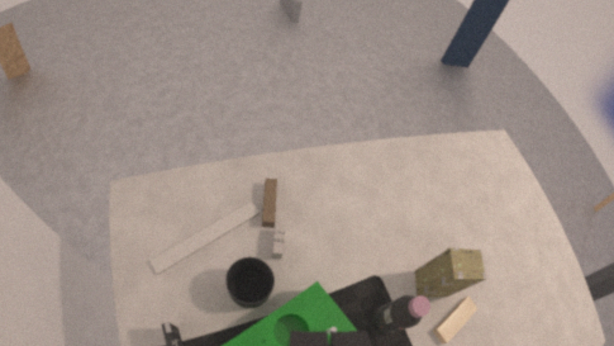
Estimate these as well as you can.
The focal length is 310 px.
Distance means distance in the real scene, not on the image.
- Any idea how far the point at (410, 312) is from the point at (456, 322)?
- approximately 0.189 m
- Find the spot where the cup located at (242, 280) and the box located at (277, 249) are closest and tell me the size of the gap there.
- approximately 0.032 m
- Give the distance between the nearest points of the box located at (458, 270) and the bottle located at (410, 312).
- approximately 0.056 m
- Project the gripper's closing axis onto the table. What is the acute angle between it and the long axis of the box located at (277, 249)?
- approximately 88°
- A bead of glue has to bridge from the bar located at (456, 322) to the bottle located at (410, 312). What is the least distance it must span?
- approximately 0.077 m
